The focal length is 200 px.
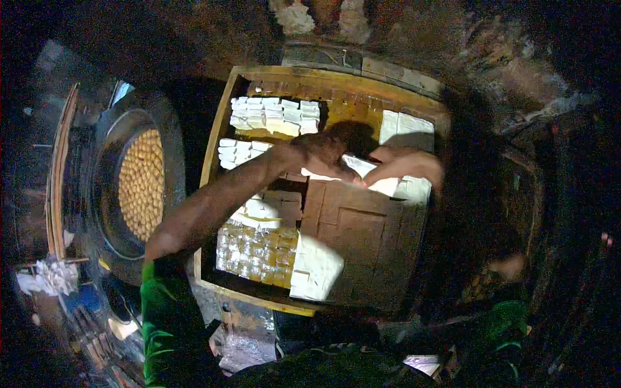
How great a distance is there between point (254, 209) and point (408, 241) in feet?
1.236

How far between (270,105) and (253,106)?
1.80 inches

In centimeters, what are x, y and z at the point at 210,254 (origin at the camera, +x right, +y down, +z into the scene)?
(-28.1, 16.0, 48.6)

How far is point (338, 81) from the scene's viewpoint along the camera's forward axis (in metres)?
0.452

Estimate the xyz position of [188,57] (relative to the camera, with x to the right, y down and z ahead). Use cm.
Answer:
(-60.6, -68.7, 65.8)

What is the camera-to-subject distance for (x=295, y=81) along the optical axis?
1.504 ft

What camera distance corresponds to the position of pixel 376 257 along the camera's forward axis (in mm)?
449

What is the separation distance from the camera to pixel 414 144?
0.447 m

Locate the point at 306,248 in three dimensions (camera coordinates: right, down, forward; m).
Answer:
(-0.011, 0.121, 0.457)

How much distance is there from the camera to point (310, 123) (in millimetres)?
431

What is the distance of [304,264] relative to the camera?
45.8 centimetres

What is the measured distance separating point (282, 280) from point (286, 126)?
37.9 centimetres

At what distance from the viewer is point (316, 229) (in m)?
0.455

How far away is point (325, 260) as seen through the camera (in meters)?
0.456

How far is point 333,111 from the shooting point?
461mm

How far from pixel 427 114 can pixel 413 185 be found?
0.703 ft

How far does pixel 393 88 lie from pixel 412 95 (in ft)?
0.193

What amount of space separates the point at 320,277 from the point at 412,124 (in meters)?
0.455
